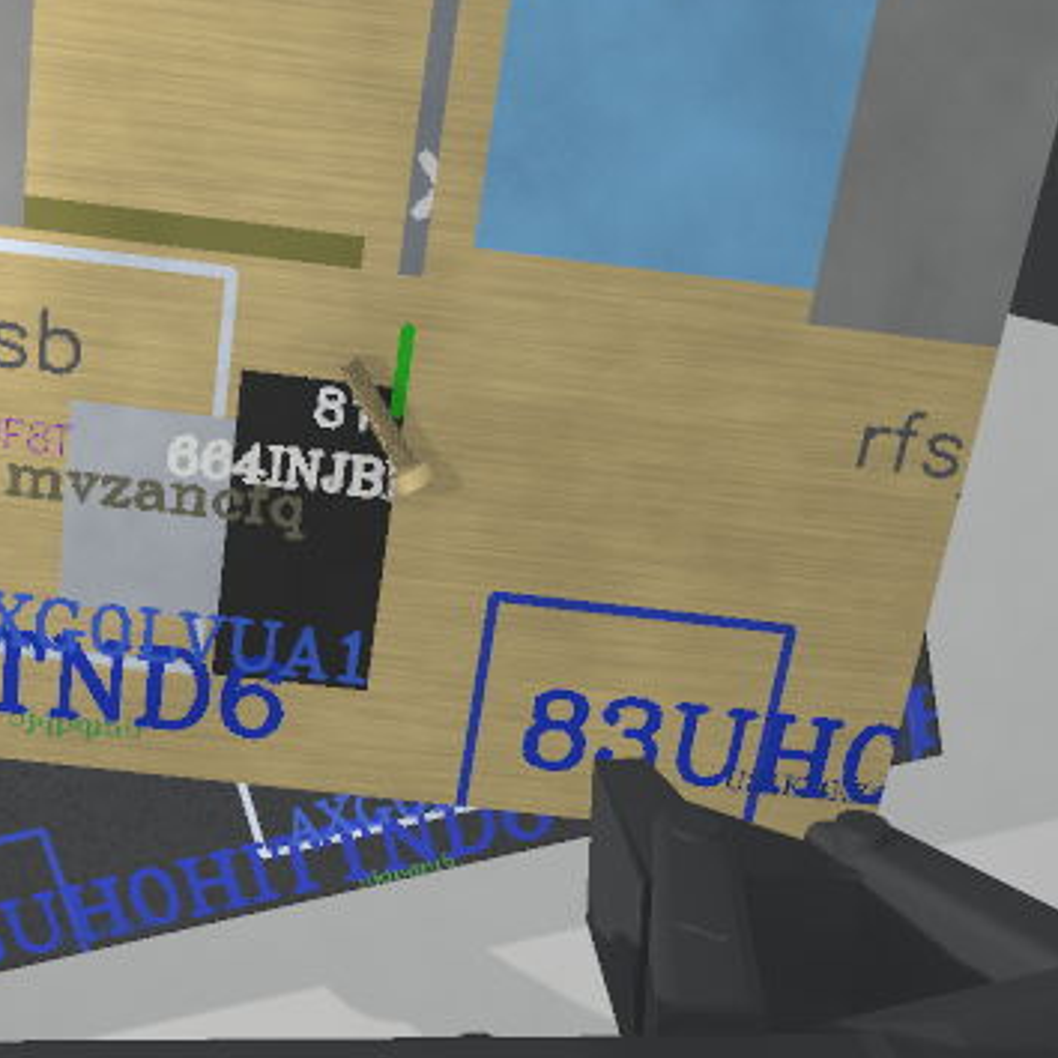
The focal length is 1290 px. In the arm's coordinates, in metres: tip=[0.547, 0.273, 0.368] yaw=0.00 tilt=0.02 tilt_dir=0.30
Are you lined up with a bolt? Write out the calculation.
Bolt: at (384, 428)
Going straight down, the gripper lands at: (315, 389)
Offset right in the picture: about 0.022 m
Offset up in the picture: about -0.011 m
Picture right, in the arm's axes = (cos(yaw), sin(yaw)) = (cos(0.00), sin(0.00)) = (1.000, 0.000)
Picture up, in the arm's axes = (-sin(yaw), cos(yaw)) = (0.000, 1.000)
Move = offset right * picture right + offset up * picture up = 0.022 * (1.000, 0.000) + (-0.011) * (0.000, 1.000) = (0.022, -0.011) m
Goal = tip + move = (0.547, 0.273) + (0.022, -0.011) = (0.569, 0.262) m
Length of the move = sqrt(0.022^2 + (-0.011)^2) = 0.025 m
Lined up (within 0.02 m)? 0.025 >= 0.02, so no
